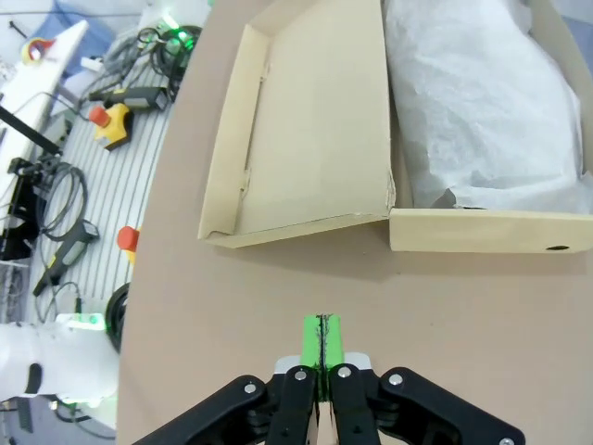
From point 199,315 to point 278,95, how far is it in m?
0.286

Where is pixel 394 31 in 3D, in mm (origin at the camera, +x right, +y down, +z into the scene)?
(111, -224, 319)

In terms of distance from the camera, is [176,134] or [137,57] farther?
[137,57]

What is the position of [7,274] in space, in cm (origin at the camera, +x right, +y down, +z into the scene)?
(-84.4, 12.7, 71.8)

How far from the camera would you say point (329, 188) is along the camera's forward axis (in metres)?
0.291

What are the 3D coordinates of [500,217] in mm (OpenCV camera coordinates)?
(138, -10, 196)

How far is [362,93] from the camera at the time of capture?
275 mm

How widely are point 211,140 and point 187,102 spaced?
10.1cm

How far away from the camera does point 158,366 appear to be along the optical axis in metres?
0.371

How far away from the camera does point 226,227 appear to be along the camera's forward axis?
1.239 feet

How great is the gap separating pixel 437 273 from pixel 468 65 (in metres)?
0.206

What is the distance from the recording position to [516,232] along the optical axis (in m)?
0.221

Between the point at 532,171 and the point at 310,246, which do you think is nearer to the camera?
the point at 532,171

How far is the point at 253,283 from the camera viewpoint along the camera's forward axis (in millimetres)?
365

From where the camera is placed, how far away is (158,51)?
67.0 cm

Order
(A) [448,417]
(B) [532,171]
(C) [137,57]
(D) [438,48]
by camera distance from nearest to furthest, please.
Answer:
(A) [448,417] < (B) [532,171] < (D) [438,48] < (C) [137,57]

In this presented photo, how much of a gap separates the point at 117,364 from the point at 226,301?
1.018 ft

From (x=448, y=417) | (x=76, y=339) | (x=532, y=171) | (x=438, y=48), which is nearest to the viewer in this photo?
(x=448, y=417)

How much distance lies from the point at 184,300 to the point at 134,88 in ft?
1.788

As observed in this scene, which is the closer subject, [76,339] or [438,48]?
[438,48]

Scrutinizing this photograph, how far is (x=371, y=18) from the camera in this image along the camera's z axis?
28.1 centimetres

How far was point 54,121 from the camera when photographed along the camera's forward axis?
4.152 ft

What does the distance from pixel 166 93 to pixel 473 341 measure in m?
0.720
